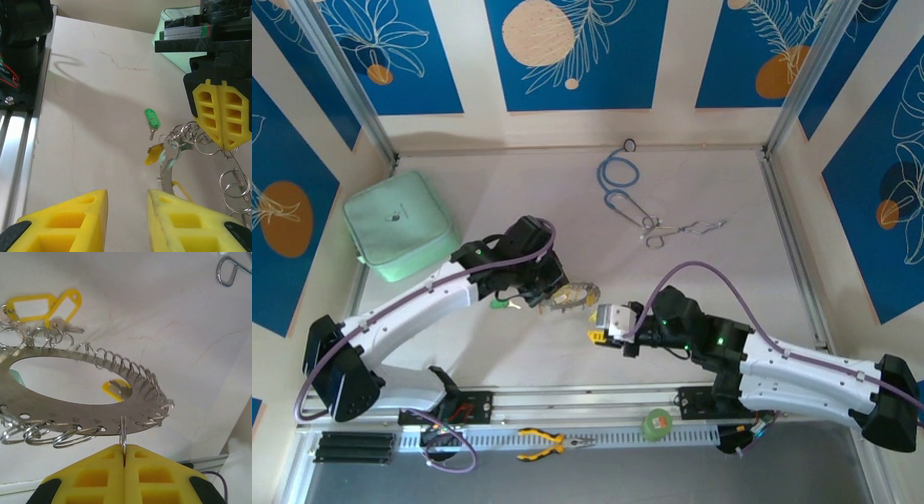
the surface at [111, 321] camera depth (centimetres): 24.3
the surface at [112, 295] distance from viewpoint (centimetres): 23.1
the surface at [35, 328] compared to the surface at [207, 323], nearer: surface at [35, 328]
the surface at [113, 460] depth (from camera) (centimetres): 7.4
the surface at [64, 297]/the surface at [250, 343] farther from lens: surface at [250, 343]
